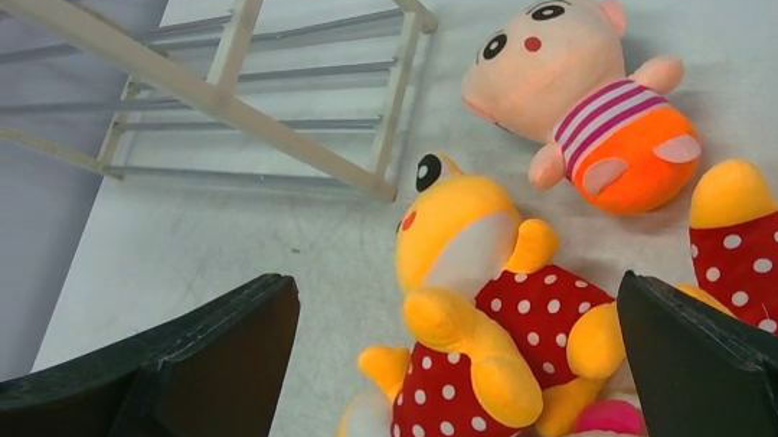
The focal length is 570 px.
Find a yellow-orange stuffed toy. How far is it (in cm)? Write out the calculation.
Position in the image: (516, 349)
Edge pixels: (389, 347), (586, 405)
Size in pixels = √((586 − 389)² + (405 − 347)²) = 205 px
True size ≈ 13.0 cm
Distance from the camera = focal length × true size ÷ size in pixels = 570 × 13.0 ÷ 205 = 36.1 cm
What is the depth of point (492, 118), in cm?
41.3
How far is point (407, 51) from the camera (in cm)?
51.1
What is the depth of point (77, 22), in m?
0.280
